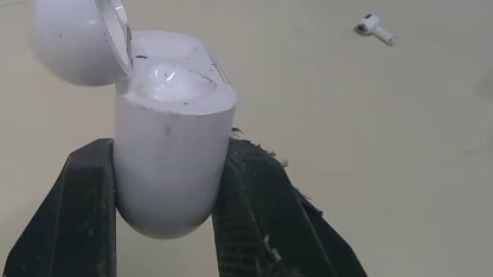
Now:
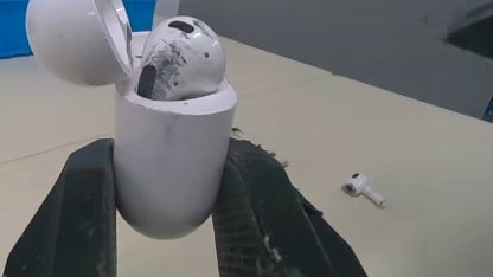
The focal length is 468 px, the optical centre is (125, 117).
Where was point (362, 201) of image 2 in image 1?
[372, 40]
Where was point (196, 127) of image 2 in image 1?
moved
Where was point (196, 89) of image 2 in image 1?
moved
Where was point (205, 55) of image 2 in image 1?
moved
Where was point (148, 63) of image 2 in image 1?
moved
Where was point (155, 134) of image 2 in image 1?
moved
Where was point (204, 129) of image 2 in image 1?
moved
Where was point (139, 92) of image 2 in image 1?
moved
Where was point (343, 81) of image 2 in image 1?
out of view
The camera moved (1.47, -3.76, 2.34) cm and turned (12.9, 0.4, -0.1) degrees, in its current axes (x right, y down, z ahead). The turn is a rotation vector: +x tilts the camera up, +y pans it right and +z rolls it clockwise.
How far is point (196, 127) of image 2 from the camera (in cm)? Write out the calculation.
Same point in image 1: it moved, so can't triangulate
Estimated depth ≈ 7.2 cm
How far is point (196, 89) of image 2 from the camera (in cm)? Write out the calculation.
Same point in image 1: it moved, so can't triangulate
Estimated depth ≈ 7.3 cm
